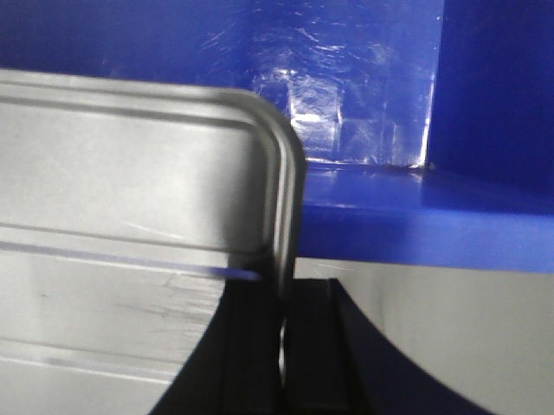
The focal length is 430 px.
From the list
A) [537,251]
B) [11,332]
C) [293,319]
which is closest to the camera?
[293,319]

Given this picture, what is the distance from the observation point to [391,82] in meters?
0.274

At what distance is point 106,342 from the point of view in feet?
0.519

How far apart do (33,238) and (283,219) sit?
0.239 feet

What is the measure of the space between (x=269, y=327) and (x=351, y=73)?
0.219 m

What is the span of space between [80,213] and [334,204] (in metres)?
0.074

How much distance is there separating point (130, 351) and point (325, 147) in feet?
0.570

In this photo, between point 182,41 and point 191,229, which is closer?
point 191,229

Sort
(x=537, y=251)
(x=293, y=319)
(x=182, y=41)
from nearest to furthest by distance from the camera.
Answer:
(x=293, y=319) → (x=537, y=251) → (x=182, y=41)

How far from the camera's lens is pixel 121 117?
117 millimetres

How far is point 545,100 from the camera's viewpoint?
14.9cm

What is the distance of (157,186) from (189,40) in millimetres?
186

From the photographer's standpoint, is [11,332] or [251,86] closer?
[11,332]

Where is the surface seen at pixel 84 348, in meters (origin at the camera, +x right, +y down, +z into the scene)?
(-0.073, 0.059, 0.162)

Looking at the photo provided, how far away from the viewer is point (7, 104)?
0.385 ft

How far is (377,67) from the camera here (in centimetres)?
27.4

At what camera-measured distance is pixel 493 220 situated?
0.124 metres

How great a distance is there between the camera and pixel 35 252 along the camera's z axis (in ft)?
0.408

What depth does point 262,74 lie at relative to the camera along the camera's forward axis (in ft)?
0.928

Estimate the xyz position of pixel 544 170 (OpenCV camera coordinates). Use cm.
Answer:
(8.9, -0.7, 14.2)

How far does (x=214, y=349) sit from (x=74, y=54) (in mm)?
267

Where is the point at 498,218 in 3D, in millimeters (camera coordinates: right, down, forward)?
(64, 7, 124)

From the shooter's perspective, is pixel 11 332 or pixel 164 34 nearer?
pixel 11 332
